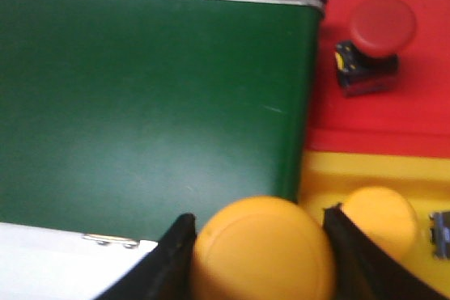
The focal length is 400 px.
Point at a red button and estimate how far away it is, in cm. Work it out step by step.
Pixel: (382, 25)
Opposite edges: (358, 49), (404, 3)
Apparent span = sqrt((404 - 358)^2 + (49 - 3)^2) = 65 px
Actual span: about 3.7 cm
Depth = focal length * actual span / apparent span = 400 * 3.7 / 65 = 22.8 cm
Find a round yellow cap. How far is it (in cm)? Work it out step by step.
Pixel: (263, 268)
Opposite edges: (192, 266), (334, 266)
Apparent span = 334 - 192 = 142 px
Actual span: about 3.4 cm
Depth = focal length * actual span / apparent span = 400 * 3.4 / 142 = 9.6 cm
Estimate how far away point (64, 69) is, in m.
0.240
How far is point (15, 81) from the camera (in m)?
0.240
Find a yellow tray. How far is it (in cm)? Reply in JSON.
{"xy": [435, 185], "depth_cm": 25.2}
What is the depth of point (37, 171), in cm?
22.4
